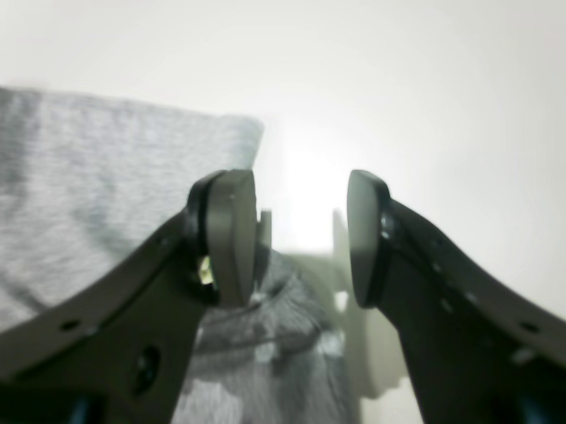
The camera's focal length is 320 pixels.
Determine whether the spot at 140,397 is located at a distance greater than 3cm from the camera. Yes.
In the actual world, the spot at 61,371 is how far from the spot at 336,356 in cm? 14.4cm.
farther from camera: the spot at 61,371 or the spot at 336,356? The spot at 336,356.
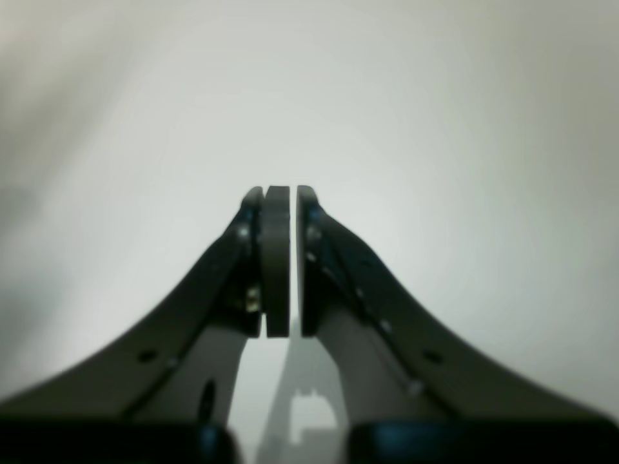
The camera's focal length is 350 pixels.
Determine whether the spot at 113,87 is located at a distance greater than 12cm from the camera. Yes.
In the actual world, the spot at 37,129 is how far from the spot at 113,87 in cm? 6.8cm.
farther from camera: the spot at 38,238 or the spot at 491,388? The spot at 38,238.
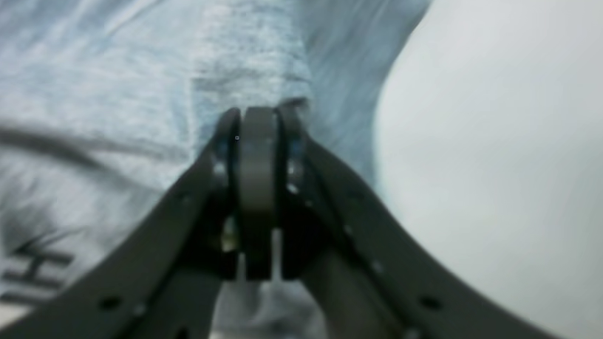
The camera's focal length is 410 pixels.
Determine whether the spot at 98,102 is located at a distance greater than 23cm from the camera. No.
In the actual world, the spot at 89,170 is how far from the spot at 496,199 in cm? 19.8cm.
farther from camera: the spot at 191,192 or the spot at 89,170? The spot at 89,170.
